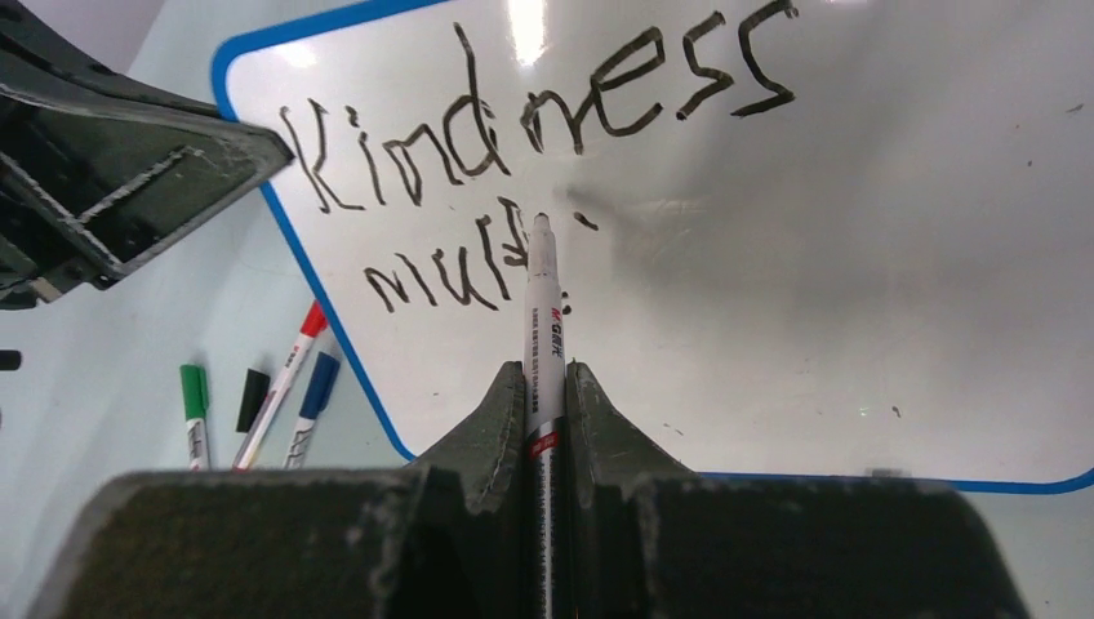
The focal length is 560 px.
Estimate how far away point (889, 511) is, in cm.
3.3
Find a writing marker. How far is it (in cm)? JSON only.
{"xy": [252, 439], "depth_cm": 35.0}
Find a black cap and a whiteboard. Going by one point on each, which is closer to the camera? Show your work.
Black cap: at (256, 387), depth ≈ 36.3 cm
Whiteboard: at (799, 164), depth ≈ 15.9 cm
Depths: 15.9 < 36.3
Closer: whiteboard
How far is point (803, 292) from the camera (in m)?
0.181
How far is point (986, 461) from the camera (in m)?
0.197
